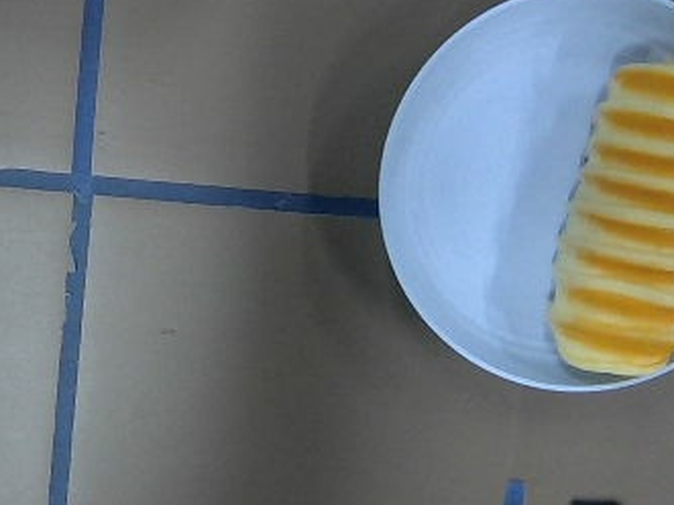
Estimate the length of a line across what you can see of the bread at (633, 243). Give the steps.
Real span ≈ 15.0 cm
Opposite edges: (606, 372), (672, 63)
Apparent span = √((672 - 606)² + (372 - 63)²) = 316 px
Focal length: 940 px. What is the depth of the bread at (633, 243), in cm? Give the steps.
Depth = focal length × real span / apparent span = 940 × 15.0 / 316 = 44.6 cm
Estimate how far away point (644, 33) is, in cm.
46.7
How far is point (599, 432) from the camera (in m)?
0.49
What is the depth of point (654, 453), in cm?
49.5
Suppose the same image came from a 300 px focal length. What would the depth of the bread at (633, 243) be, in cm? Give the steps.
Depth = focal length × real span / apparent span = 300 × 15.0 / 316 = 14.2 cm
